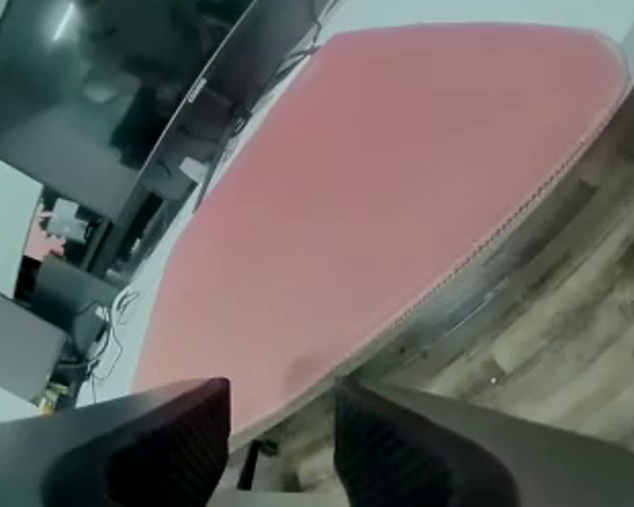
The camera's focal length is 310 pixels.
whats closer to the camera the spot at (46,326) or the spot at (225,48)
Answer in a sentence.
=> Comparing how far the spot at (46,326) and the spot at (225,48) are from the camera, the nearer is the spot at (225,48).
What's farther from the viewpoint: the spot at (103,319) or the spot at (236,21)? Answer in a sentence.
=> Comparing the spot at (103,319) with the spot at (236,21), the object at greater depth is the spot at (103,319).
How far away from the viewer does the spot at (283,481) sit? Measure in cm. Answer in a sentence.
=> From where the picture was taken, the spot at (283,481) is about 103.0 centimeters away.
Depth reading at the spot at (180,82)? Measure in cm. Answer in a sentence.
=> The distance between the camera and the spot at (180,82) comes out to 41.9 centimeters.
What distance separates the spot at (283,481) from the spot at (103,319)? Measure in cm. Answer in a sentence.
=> Measured in 3D, the distance from the spot at (283,481) to the spot at (103,319) is 86.4 centimeters.
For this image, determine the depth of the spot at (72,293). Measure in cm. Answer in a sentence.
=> The estimated depth of the spot at (72,293) from the camera is 74.8 centimeters.
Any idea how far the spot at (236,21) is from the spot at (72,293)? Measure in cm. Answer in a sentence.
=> The actual distance between the spot at (236,21) and the spot at (72,293) is close to 84.5 centimeters.
